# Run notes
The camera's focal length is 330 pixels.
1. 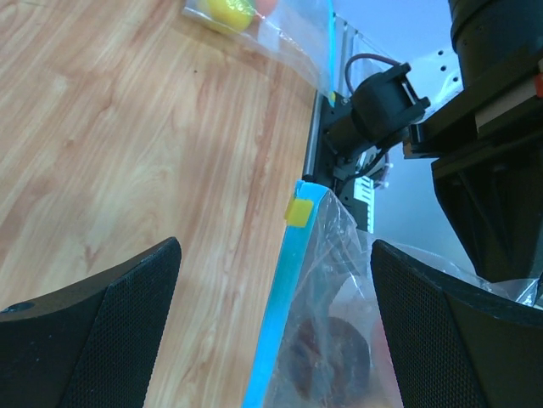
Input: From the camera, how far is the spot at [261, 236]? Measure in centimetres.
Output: 39.4 centimetres
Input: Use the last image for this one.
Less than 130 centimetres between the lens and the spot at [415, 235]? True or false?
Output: True
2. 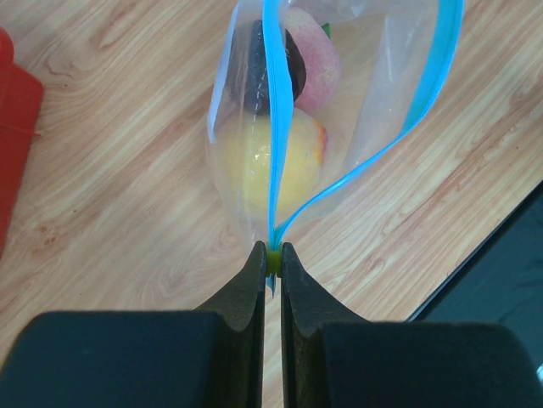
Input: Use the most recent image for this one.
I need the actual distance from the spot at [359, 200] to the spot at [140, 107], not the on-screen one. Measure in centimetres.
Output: 20.4 centimetres
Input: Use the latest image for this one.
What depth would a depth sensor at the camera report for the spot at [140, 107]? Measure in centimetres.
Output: 27.5 centimetres
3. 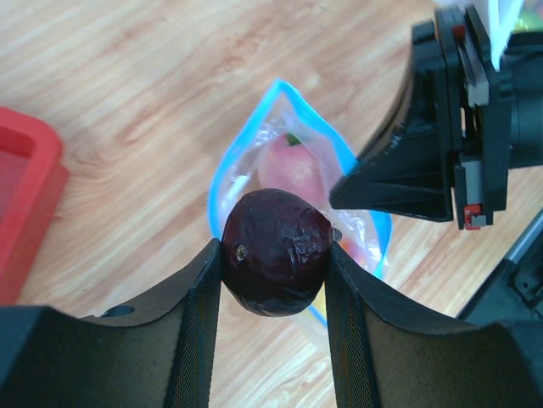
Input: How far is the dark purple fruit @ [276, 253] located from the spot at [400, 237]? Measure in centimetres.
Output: 26.4 centimetres
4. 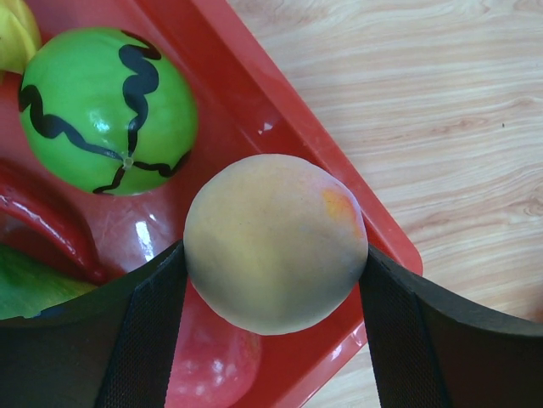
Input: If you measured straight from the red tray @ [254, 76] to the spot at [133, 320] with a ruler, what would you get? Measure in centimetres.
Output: 11.9 centimetres
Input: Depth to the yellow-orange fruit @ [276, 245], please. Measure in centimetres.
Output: 11.3 centimetres
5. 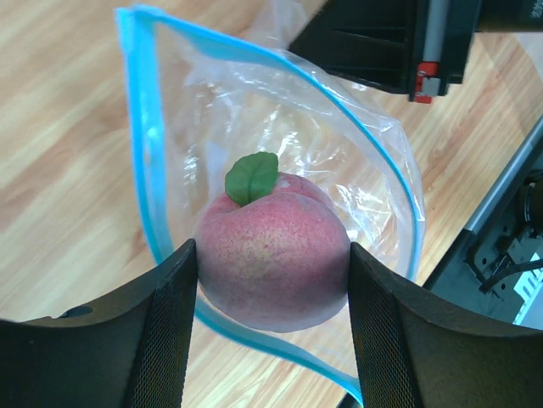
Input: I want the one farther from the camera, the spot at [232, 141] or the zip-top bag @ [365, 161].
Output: The zip-top bag @ [365, 161]
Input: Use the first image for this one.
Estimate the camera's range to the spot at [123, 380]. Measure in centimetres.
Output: 9.7 centimetres
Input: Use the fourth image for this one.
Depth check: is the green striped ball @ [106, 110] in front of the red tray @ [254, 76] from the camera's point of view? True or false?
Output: True
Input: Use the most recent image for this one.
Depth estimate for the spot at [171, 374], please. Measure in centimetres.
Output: 10.0 centimetres
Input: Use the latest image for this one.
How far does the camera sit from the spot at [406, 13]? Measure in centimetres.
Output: 13.8 centimetres
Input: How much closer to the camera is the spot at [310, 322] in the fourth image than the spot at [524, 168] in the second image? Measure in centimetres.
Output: 18.6 centimetres
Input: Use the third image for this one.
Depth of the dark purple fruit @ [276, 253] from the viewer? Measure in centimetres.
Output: 12.4 centimetres
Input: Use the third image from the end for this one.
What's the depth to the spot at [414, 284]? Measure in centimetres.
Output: 34.8 centimetres
